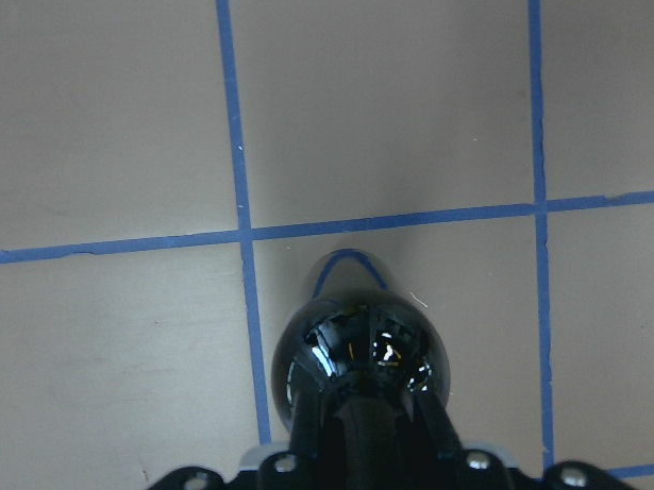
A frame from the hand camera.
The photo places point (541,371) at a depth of 16.4 in.
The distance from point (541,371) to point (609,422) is 3.1 in.
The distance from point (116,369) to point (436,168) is 12.1 in.
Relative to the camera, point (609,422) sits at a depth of 16.7 in.
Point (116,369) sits 16.0 in from the camera.
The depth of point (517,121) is 15.5 in.
